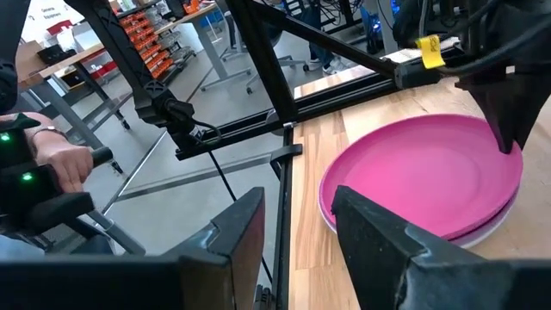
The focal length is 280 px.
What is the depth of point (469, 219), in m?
0.226
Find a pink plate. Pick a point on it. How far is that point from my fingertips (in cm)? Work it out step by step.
Where the fingertips would meet: at (301, 201), depth ≈ 10.9 cm
Pink plate: at (427, 166), depth ≈ 30.8 cm
Ahead = object depth - fingertip depth = 30.8 - 10.9 = 19.9 cm
Right of the fingertips ≈ 15.9 cm
Down from the fingertips ≈ -0.4 cm
Straight-line distance = √(ahead² + right² + down²) = √(19.9² + 15.9² + (-0.4)²) = 25.5 cm
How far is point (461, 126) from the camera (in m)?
0.305
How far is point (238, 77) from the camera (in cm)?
340.8
